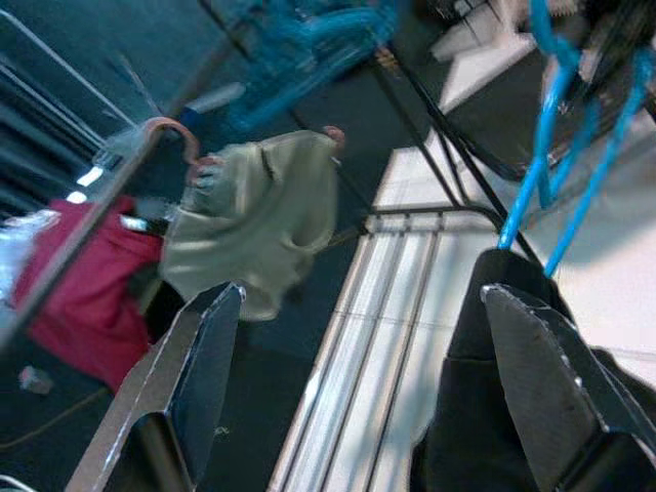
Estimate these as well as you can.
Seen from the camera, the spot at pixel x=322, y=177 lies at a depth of 60.8 centimeters.
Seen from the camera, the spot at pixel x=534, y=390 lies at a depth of 8.5 centimeters.
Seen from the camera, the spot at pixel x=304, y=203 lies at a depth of 60.3 centimeters.
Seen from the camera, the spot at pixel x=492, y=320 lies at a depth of 10.8 centimeters.
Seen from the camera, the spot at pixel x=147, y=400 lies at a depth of 6.8 centimeters.
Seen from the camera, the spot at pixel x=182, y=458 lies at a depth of 6.9 centimeters.
